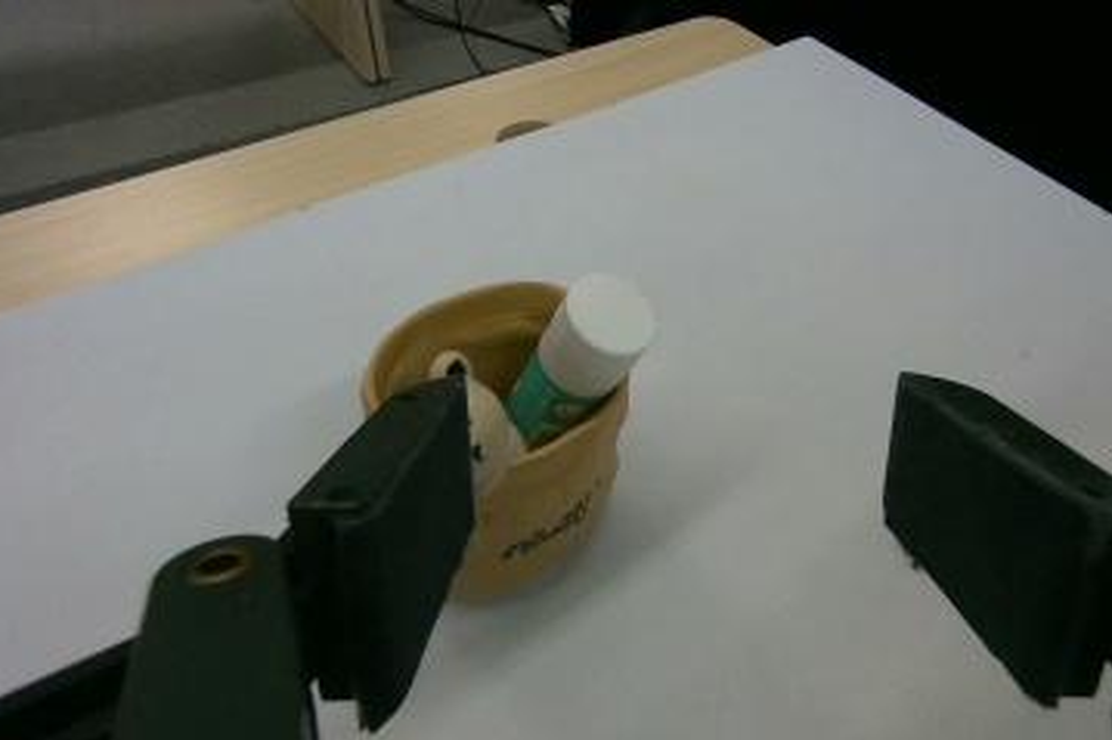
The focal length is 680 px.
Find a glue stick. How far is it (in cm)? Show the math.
Pixel: (593, 342)
Opposite edges: (544, 338), (611, 388)
Size in the image = √((611 - 544)² + (388 - 338)²) = 84 px
Actual size ≈ 2.3 cm
Depth = focal length × actual size / size in the image = 680 × 2.3 / 84 = 18.6 cm
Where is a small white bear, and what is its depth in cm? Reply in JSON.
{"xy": [500, 447], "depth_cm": 16.4}
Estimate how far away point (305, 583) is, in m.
0.07
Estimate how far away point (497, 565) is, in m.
0.21
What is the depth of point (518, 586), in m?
0.23
